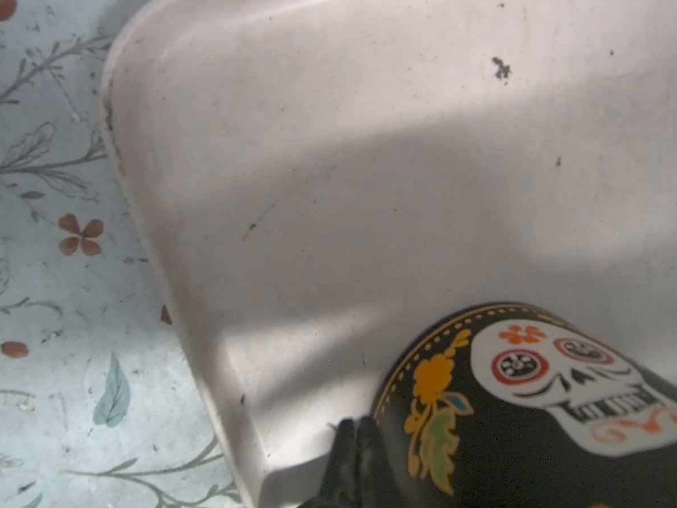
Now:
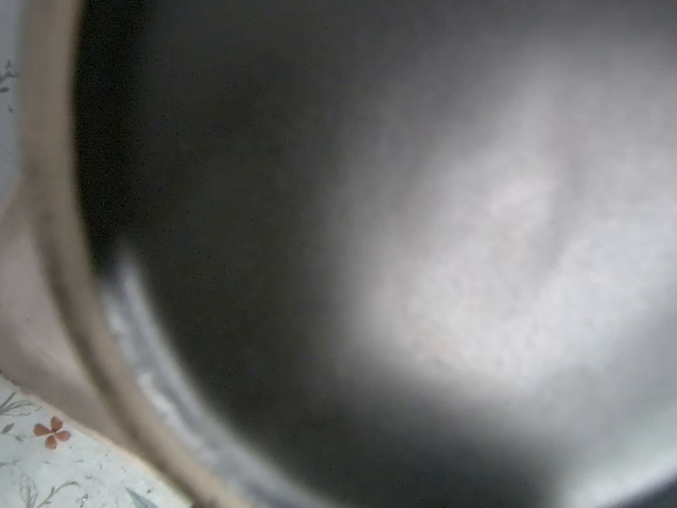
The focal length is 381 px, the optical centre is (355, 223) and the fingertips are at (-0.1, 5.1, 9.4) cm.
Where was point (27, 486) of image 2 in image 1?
out of view
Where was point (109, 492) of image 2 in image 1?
[89, 344]
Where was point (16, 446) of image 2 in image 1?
[25, 222]
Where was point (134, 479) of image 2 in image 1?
[131, 347]
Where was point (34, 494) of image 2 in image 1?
out of view
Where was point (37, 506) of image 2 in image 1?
out of view
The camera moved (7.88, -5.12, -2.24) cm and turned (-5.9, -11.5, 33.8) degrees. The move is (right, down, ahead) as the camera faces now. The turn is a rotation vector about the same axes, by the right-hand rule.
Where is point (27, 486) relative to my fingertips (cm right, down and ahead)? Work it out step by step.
Same point in image 1: out of view, so can't triangulate
Depth by eye ~ 16.7 cm
Right of the camera ~ -14.4 cm
Down from the camera ~ 10.8 cm
Offset = (right, down, depth) - fingertips = (-14.4, 10.8, 16.7) - (-0.1, 5.1, 9.4) = (-14.3, 5.7, 7.3) cm
Is that point where the fingertips would close? no
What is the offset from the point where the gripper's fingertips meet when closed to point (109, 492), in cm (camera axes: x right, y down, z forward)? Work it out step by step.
Same point in image 1: (89, 344)
Lens distortion: small
Corrected for the turn = (89, 344) rotated by (5.9, 11.5, -33.8) degrees = (278, 386)
Shift in x = 278 - 109 = 169 px
Pixels from centre = 278 - 355 = -77 px
Depth = (focal length * move right - pixels from centre * move ahead) / shift = (381 * 7.88 - (-77) * (-2.24)) / 169 = (3002.28 - 172.48) / 169 = 2829.8 / 169 = 16.7 cm
Right of the camera ~ -10.8 cm
Down from the camera ~ 11.0 cm
Offset = (right, down, depth) - fingertips = (-10.8, 11.0, 16.7) - (-0.1, 5.1, 9.4) = (-10.7, 5.9, 7.3) cm
Is that point where the fingertips would close? no
